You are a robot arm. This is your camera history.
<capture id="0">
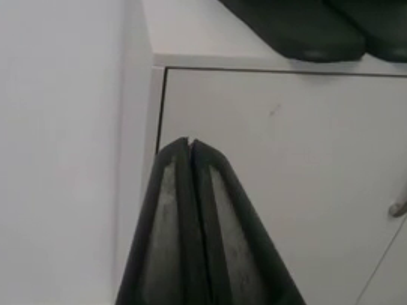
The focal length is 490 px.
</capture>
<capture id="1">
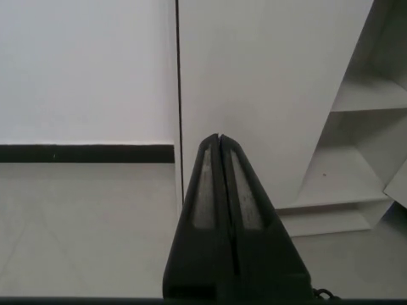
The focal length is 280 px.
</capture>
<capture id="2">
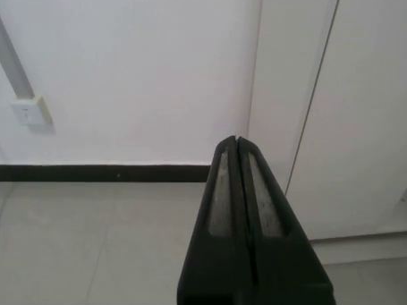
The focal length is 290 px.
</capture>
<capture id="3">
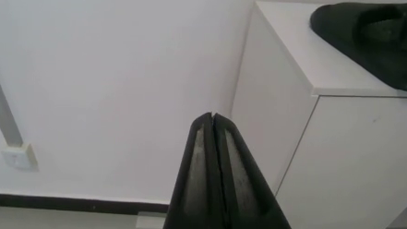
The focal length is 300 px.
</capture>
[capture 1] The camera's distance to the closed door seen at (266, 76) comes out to 320 millimetres.
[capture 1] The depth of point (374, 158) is 561 millimetres.
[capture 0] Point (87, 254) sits 669 millimetres from the camera.
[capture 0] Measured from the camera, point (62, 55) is 500 millimetres away.
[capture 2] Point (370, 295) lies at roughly 543 millimetres from the camera.
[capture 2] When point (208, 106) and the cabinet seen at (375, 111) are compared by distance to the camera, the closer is the cabinet seen at (375, 111).
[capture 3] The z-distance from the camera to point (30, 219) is 746 millimetres.
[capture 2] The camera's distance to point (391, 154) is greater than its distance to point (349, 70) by 90 millimetres.
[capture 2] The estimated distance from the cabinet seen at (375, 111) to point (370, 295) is 407 millimetres.
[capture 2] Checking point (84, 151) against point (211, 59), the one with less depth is point (211, 59).
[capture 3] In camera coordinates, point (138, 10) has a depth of 484 millimetres.
